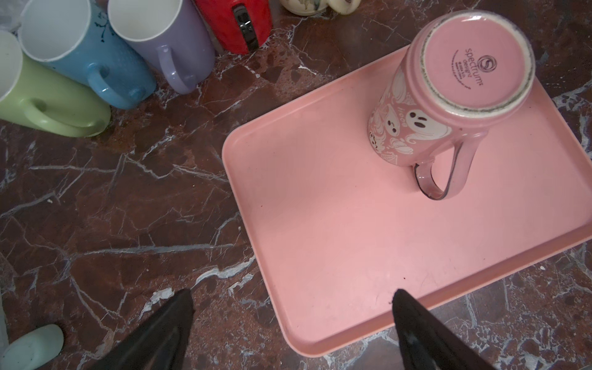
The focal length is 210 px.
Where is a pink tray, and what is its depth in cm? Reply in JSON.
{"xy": [350, 236], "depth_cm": 24.9}
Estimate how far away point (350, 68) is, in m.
0.280
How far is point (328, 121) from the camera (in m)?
0.270
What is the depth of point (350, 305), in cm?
23.9
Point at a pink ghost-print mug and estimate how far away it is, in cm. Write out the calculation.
Position in the image: (461, 82)
Opposite edges: (401, 61), (491, 125)
Apparent span = √((491 - 401)² + (125 - 61)²) = 110 px
Actual span ≈ 7.6 cm
Depth = focal length · actual span / apparent span = 210 · 7.6 / 110 = 14.5 cm
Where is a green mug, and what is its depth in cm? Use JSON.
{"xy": [58, 100], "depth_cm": 23.1}
